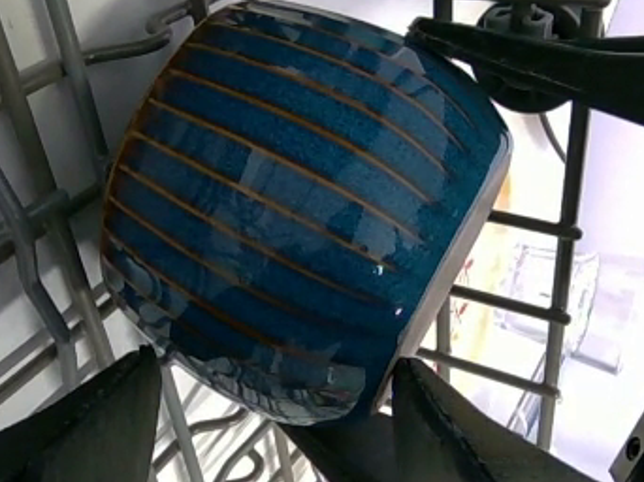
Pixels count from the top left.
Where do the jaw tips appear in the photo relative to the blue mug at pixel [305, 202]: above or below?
Below
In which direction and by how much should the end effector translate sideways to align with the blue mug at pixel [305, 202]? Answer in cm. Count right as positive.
0.6
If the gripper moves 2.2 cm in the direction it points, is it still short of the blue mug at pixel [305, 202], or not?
Nope
